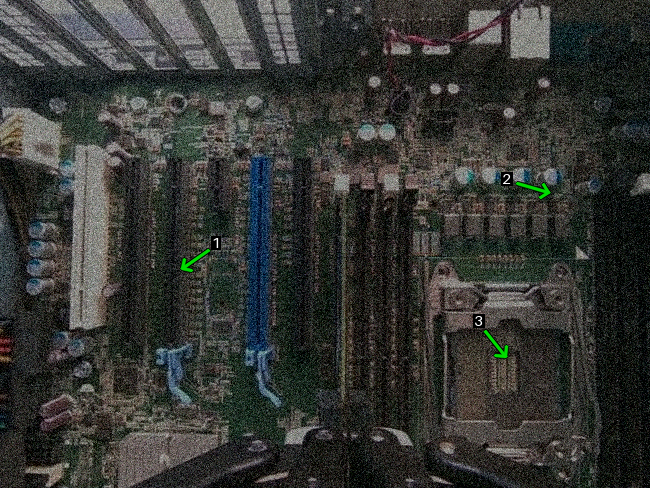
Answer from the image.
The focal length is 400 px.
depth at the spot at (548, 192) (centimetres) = 19.4
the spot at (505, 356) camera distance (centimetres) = 18.9
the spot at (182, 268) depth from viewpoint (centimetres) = 19.4
